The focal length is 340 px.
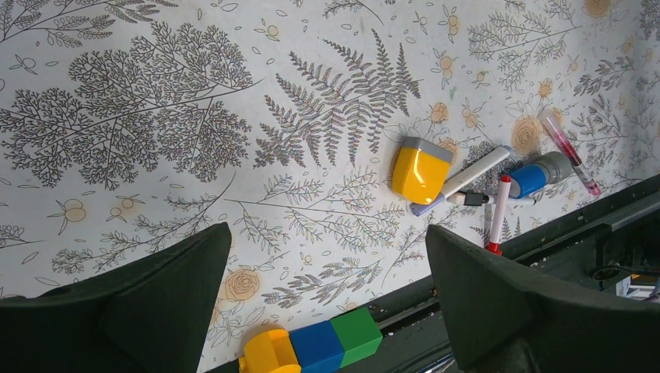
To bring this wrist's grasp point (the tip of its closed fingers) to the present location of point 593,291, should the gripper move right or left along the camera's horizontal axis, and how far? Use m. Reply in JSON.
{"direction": "right", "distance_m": 0.063}

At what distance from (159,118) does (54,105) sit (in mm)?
58

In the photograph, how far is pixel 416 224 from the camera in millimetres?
316

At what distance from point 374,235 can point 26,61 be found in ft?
0.881

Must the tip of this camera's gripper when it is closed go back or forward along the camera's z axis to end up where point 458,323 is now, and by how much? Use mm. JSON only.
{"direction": "back", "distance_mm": 38}

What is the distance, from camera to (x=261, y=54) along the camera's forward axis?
241 mm

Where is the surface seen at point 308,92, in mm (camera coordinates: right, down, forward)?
(-18, -75, 258)

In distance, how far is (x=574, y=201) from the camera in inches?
15.67

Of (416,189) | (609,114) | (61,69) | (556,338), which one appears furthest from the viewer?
(609,114)

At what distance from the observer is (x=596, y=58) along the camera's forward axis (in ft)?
1.218

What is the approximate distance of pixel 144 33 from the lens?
0.697 feet

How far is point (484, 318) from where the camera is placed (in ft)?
0.305

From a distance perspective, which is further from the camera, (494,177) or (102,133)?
(494,177)

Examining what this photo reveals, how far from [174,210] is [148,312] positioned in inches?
6.60

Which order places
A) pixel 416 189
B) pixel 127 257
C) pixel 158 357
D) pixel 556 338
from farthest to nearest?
pixel 416 189 > pixel 127 257 > pixel 158 357 > pixel 556 338

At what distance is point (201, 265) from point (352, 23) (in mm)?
223

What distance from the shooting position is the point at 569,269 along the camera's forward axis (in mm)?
415

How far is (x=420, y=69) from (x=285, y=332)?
25.2 centimetres

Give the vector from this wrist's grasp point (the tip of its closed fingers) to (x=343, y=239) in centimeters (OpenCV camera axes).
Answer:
(1.3, 2.4, 14.1)

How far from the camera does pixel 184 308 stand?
102 mm

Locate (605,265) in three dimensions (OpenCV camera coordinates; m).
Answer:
(0.355, 0.098, 0.429)

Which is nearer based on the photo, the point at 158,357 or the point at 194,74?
the point at 158,357

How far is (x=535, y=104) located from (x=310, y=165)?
0.255 metres

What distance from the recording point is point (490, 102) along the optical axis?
326mm

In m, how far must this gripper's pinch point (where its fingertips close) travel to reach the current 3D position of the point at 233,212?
0.125

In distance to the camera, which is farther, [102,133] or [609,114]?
[609,114]

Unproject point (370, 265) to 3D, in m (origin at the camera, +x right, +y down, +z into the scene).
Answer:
(0.036, 0.069, 0.305)
